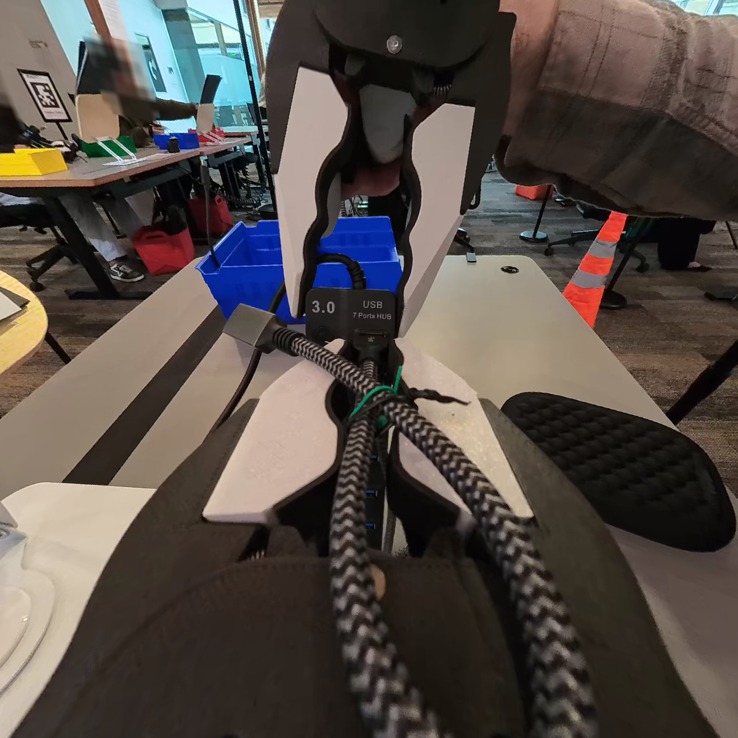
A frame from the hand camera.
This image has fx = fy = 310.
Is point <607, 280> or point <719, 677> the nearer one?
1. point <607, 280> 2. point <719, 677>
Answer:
2. point <719, 677>
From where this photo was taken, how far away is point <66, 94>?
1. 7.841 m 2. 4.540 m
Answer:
2. 4.540 m
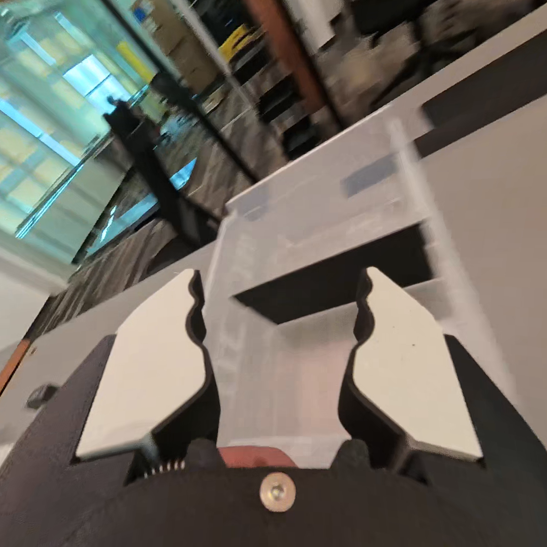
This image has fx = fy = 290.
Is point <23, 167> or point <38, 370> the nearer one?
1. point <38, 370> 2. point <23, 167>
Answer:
1. point <38, 370>
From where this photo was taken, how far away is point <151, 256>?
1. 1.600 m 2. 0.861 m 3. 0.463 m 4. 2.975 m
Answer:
4. 2.975 m
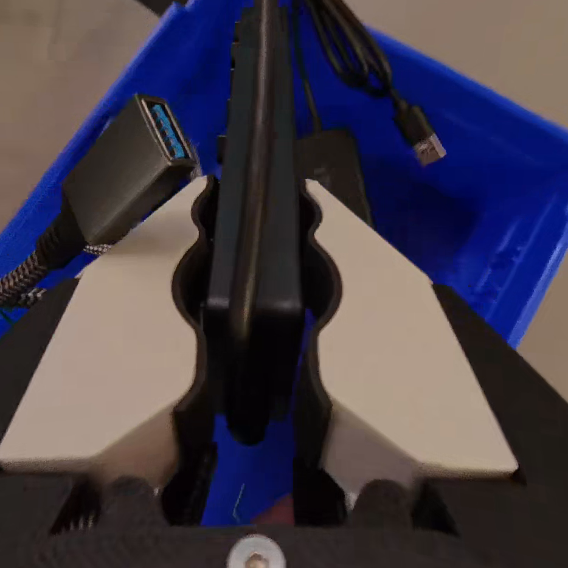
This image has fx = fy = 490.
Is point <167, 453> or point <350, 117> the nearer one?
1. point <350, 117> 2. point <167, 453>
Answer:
2. point <167, 453>
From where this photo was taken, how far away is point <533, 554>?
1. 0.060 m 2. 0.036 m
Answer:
1. 0.060 m
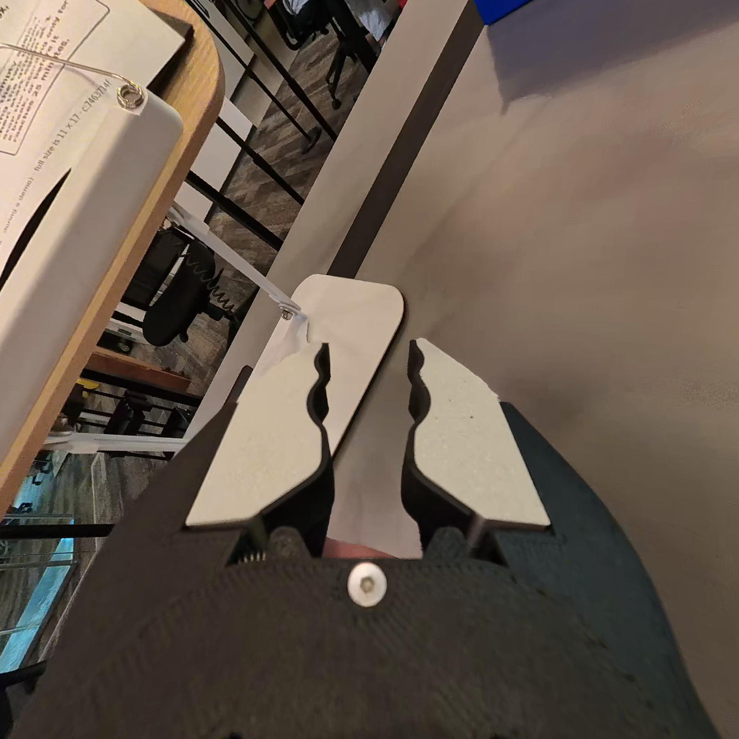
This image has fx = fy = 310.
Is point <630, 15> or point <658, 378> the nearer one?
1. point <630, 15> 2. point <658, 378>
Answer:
2. point <658, 378>
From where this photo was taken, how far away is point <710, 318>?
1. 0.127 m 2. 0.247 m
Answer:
1. 0.127 m
